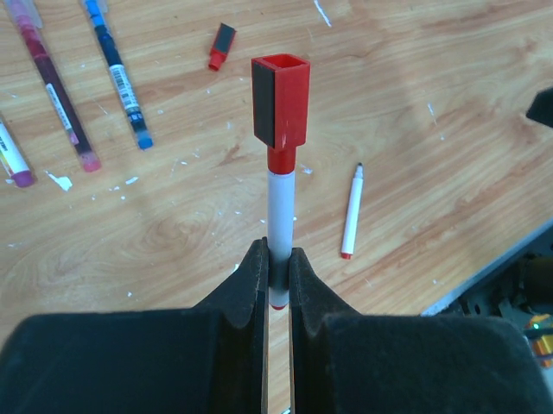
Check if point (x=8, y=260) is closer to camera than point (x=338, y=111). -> Yes
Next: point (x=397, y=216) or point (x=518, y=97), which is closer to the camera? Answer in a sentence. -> From the camera's viewpoint, the closer of point (x=397, y=216) and point (x=518, y=97) is point (x=397, y=216).
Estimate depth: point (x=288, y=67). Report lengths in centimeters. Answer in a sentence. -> From the look of it, point (x=288, y=67) is 8.4 cm from the camera.
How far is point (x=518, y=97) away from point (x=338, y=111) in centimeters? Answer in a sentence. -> The real-world distance between point (x=518, y=97) and point (x=338, y=111) is approximately 25.3 cm.
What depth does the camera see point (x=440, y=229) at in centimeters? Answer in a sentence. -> The camera sees point (x=440, y=229) at a depth of 33.9 cm.
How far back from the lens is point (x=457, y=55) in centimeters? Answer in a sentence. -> In camera coordinates, point (x=457, y=55) has a depth of 36.2 cm.
